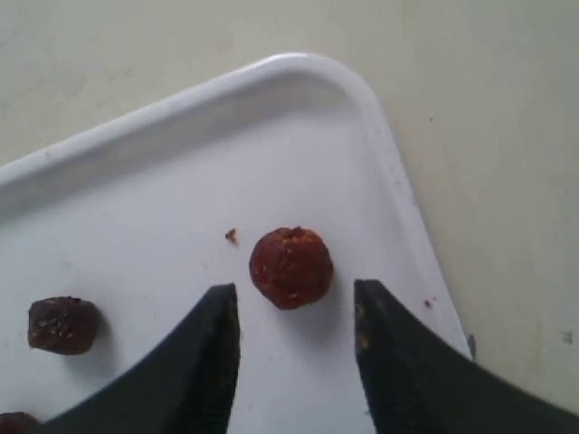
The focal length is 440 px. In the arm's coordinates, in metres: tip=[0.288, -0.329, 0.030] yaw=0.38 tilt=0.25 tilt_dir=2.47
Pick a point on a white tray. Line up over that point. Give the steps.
White tray: pixel (118, 214)
Spot straight below the gripper: (301, 287)
Offset right in the image ≈ -0.073 m
Offset up in the image ≈ 0.017 m
Image right, in the arm's axes = (cos(yaw), sin(yaw)) = (cos(0.38), sin(0.38)) = (0.929, 0.371)
Image up, in the arm's axes = (-sin(yaw), cos(yaw)) = (-0.371, 0.929)
Move = offset right × image right + offset up × image up = -0.073 × (0.929, 0.371) + 0.017 × (-0.371, 0.929) = (-0.074, -0.011) m
New position = tip + move = (0.288, -0.329) + (-0.074, -0.011) = (0.214, -0.340) m
Length of the move = √((-0.074)² + (-0.011)²) = 0.075 m
Lined up before the move (within 0.02 m)? 0.075 ≥ 0.02, so no
